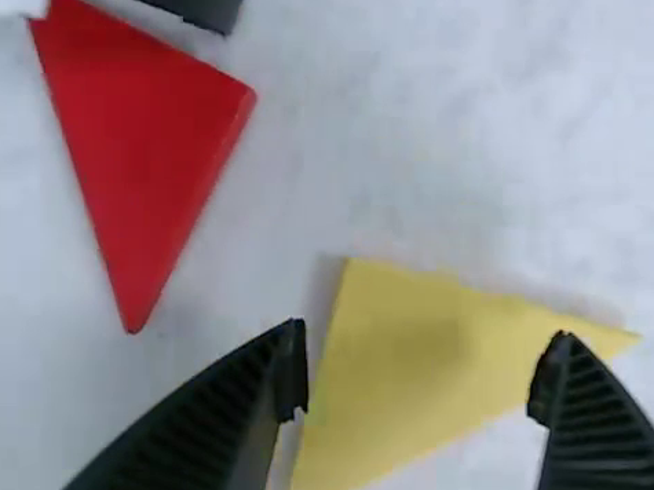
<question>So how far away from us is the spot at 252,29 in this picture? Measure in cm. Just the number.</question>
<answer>15.6</answer>
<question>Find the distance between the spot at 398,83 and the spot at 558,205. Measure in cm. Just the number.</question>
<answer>4.8</answer>
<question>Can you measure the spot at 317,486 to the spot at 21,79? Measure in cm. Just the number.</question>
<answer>12.6</answer>
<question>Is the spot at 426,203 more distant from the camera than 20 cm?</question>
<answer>No</answer>
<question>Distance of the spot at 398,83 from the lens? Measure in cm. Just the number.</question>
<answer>15.2</answer>
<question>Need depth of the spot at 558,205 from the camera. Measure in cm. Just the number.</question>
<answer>14.8</answer>
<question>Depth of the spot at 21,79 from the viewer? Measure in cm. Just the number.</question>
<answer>16.1</answer>
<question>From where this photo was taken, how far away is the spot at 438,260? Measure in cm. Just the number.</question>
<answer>15.0</answer>
